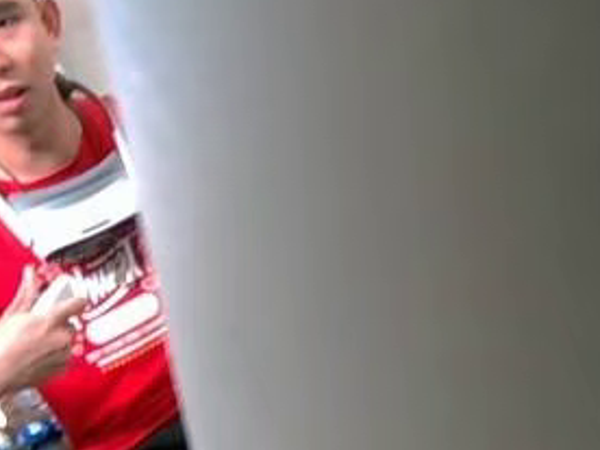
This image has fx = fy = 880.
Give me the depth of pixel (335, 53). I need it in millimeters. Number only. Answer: 42
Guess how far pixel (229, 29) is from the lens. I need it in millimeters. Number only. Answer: 44
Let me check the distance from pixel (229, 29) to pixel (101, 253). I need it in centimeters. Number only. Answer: 109.8
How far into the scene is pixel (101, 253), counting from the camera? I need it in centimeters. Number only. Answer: 111.6
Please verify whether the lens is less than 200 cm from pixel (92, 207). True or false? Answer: true
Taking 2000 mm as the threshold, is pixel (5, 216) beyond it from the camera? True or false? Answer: false
